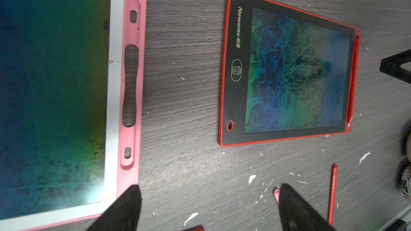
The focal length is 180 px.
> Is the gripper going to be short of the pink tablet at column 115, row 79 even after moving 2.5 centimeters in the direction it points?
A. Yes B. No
A.
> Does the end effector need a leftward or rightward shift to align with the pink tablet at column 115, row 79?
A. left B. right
A.
